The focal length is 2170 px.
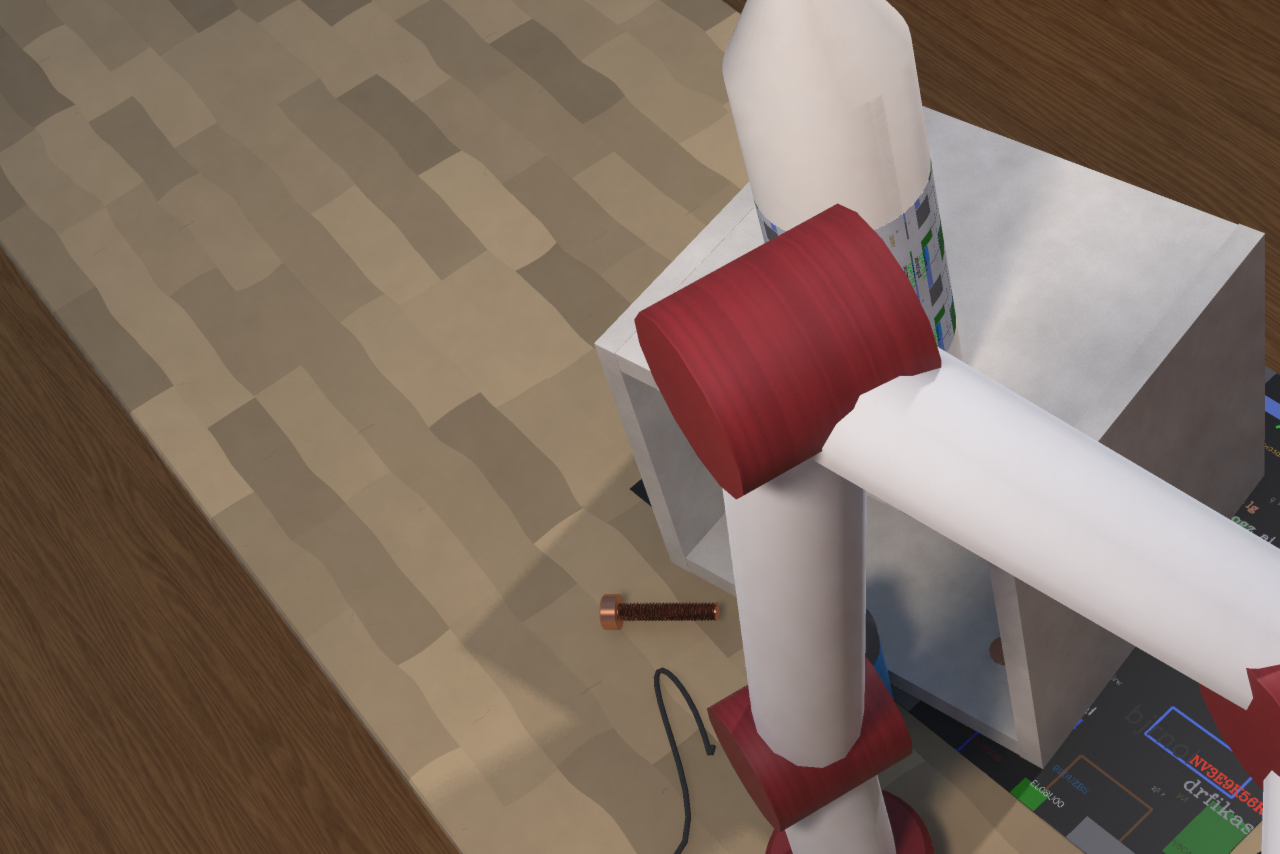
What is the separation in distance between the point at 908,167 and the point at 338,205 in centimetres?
76.4

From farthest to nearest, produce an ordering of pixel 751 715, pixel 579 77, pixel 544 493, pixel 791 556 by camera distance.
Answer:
pixel 579 77, pixel 544 493, pixel 751 715, pixel 791 556

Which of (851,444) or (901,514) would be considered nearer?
(851,444)

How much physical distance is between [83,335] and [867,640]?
2.400ft

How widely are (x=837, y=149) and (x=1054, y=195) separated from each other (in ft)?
0.934

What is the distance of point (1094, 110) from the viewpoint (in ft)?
8.104

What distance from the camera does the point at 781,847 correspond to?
3.976ft

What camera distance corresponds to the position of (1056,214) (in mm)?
1221

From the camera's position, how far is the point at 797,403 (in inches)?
27.65

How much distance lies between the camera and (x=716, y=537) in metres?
1.382

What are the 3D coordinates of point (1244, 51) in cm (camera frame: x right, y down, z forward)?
(69.1, -42.9, 247.7)

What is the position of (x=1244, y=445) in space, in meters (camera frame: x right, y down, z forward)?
(0.360, 0.011, 1.290)

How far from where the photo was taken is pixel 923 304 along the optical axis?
1082mm

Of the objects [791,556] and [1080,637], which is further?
[1080,637]

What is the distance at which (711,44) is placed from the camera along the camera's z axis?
1.712 metres

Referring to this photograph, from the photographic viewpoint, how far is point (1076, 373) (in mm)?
1146

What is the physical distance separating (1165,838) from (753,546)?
0.483 meters

